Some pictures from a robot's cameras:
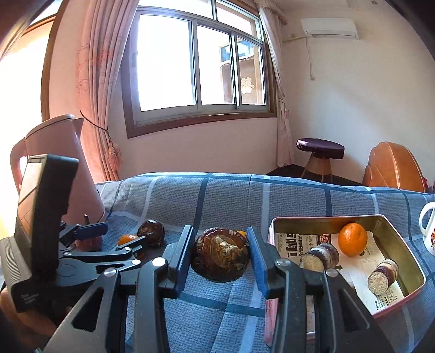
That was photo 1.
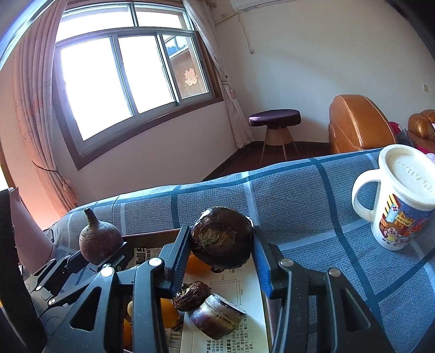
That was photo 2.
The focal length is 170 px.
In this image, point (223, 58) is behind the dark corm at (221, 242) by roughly 177.5 centimetres.
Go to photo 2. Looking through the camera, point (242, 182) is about 22.4 centimetres away.
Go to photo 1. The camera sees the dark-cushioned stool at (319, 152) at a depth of 157.5 centimetres.
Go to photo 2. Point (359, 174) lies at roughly 17.5 centimetres from the camera.
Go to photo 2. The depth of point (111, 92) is 98.3 centimetres.
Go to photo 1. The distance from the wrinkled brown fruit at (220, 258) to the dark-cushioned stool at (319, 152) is 189.4 centimetres.
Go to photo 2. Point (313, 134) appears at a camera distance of 195.4 centimetres.
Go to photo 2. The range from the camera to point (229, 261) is 10.1 centimetres.
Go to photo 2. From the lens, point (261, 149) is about 229.6 centimetres away.
